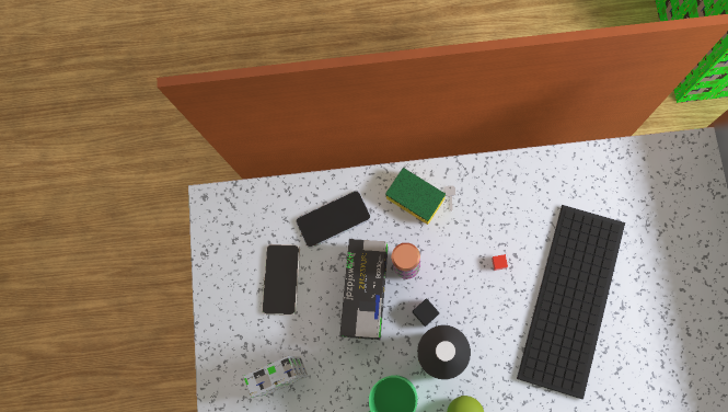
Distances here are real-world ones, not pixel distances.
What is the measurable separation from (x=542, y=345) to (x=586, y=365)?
0.090 meters

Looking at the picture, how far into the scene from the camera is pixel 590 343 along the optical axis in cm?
139.6

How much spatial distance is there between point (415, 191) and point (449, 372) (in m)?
0.414

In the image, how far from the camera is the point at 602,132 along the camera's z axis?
2.014 meters

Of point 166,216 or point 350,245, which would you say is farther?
point 166,216

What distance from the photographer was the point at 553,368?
4.563ft

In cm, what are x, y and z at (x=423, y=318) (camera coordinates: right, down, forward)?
(11.4, 21.6, 140.9)

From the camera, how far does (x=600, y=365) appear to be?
1402mm

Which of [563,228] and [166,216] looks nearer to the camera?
[563,228]

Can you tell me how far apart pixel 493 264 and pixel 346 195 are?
329mm

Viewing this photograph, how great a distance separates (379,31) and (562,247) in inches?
45.27

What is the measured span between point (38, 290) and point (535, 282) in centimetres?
152.7

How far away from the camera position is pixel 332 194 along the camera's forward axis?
1.515 meters

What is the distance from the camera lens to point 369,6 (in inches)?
92.55

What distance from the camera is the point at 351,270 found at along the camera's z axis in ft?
4.601

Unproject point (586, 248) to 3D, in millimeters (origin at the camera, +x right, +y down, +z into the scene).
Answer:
(443, 84, 1438)

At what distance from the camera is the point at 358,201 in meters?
1.500

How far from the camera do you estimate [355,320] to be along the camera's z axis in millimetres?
1381

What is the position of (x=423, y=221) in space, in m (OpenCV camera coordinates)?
(0.121, 0.032, 1.485)

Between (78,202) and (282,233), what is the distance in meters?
1.050
